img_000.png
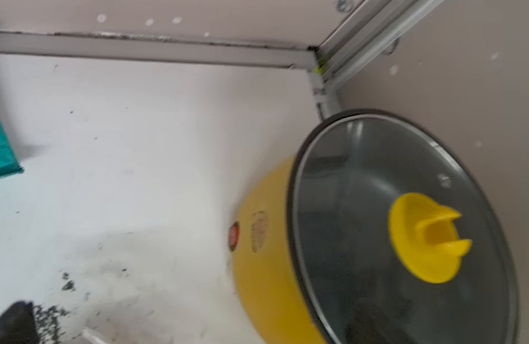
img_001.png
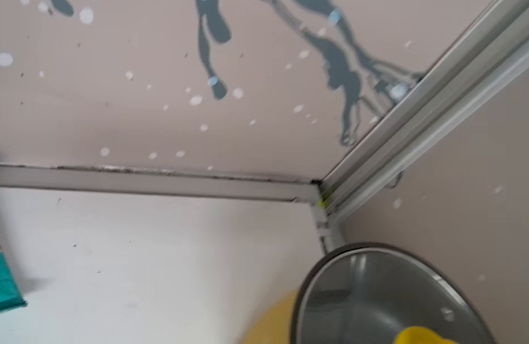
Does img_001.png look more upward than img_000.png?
yes
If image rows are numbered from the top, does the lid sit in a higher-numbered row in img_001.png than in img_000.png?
yes
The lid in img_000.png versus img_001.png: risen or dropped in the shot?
risen
